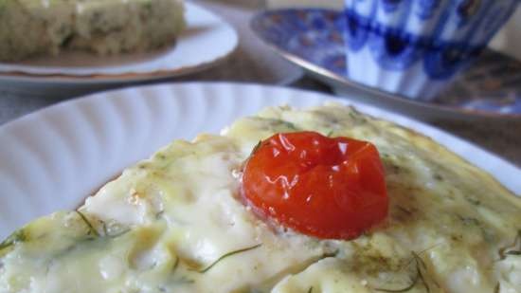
Give me the depth of the roasted cherry tomato half. Give it in millimeters.
163
How far away from the viewer does point (33, 201) sit in millimeters?
192
What's the length of the vector from the roasted cherry tomato half at (317, 185) to the dill sprig at (226, 256) in millimeters?
23
Next, the distance between point (195, 156) and point (291, 244). Give it in millimeters.
33
